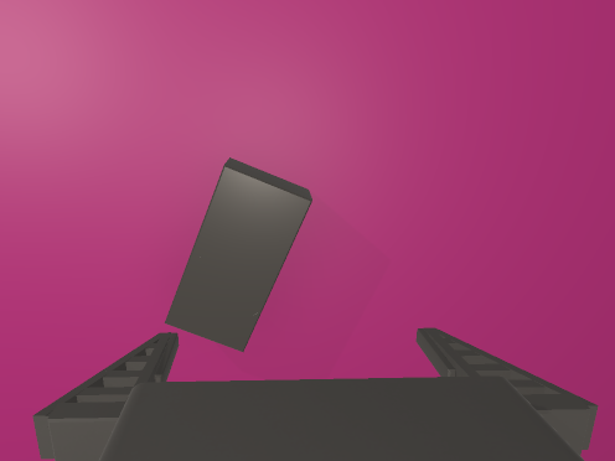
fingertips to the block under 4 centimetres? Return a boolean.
false
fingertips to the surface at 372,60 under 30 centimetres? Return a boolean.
true
